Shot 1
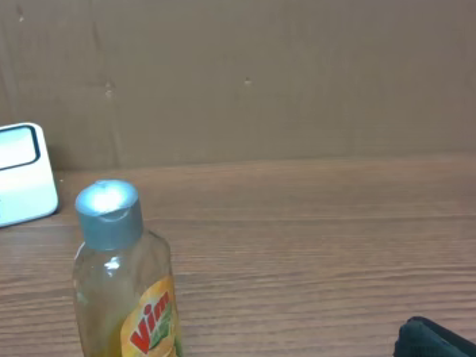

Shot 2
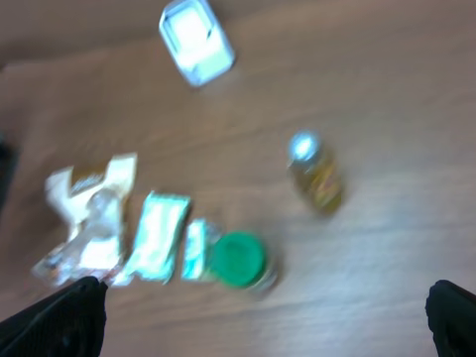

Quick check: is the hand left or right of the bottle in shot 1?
right

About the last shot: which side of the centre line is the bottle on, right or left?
right

